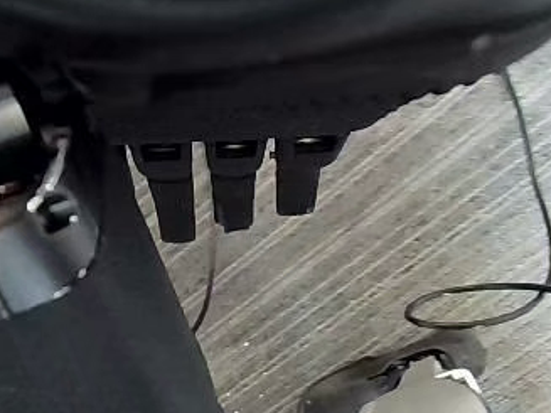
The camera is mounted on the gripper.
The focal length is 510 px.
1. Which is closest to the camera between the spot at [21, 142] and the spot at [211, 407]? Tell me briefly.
Looks like the spot at [21, 142].
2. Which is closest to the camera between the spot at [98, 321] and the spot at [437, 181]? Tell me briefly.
Looks like the spot at [98, 321].
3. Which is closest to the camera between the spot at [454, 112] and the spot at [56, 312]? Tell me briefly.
Looks like the spot at [56, 312].
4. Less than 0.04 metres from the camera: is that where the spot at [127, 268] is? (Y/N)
N
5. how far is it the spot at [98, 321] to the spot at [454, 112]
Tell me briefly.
~0.64 metres
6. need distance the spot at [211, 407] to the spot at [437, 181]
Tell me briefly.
Just about 0.58 metres.
